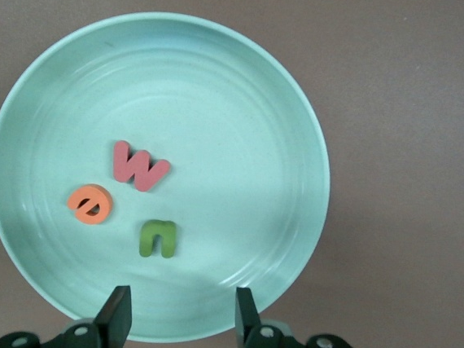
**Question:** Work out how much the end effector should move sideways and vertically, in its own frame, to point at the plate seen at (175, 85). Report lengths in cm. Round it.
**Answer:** left 1, up 12

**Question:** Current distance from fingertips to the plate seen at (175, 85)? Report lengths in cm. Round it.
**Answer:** 12

